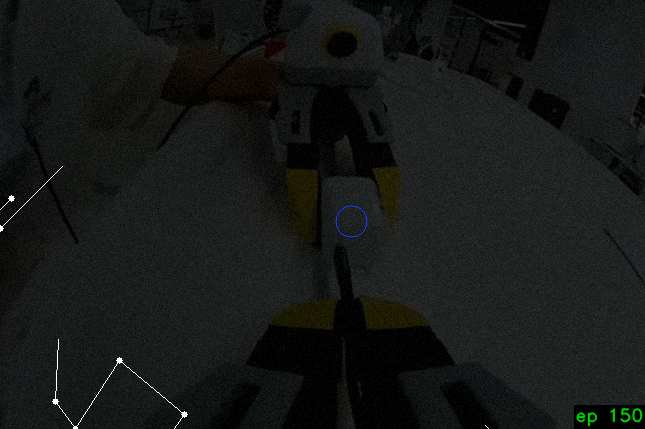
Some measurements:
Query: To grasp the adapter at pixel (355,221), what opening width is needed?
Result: 0.038 metres.
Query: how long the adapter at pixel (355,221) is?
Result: 0.057 metres.
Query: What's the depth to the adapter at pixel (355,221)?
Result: 0.155 metres.
